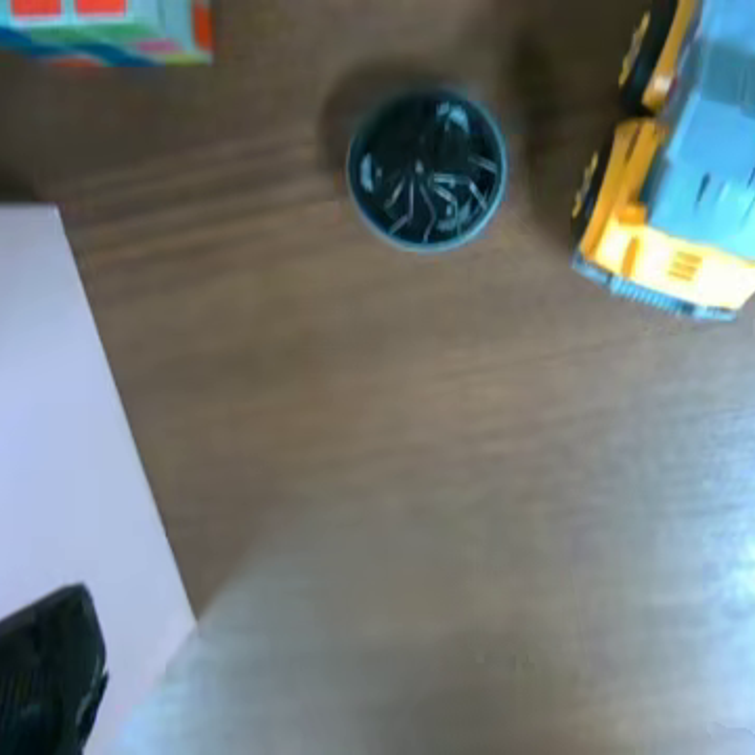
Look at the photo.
### The toy truck seen at (753, 74) never gets reached by a sideways scan starting at the image centre if the scan goes which way, left or right?
a: left
b: right
a

### Which side of the multicoloured puzzle cube seen at (72, 32) is the toy truck seen at (753, 74) on, left or right?
a: right
b: left
a

### Suppose the multicoloured puzzle cube seen at (72, 32) is slid to the right in the camera's view while the gripper stays still. Relative to the gripper, is the multicoloured puzzle cube seen at (72, 32) moving away from it or toward it?
a: away from it
b: toward it
b

